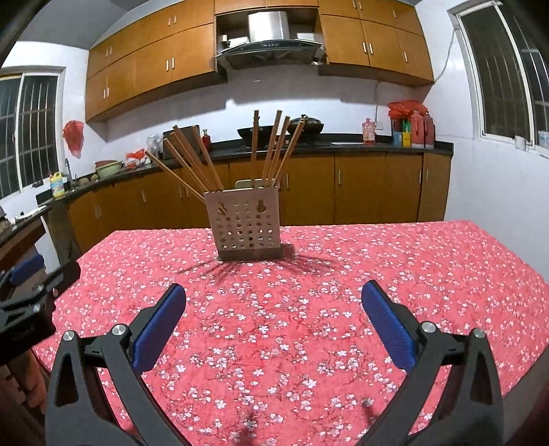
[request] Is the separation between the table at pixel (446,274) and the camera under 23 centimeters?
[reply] no
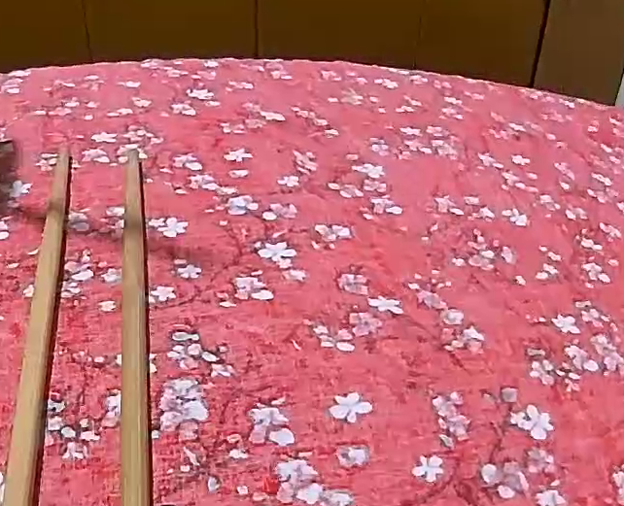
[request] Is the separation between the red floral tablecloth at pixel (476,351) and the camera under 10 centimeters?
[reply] no
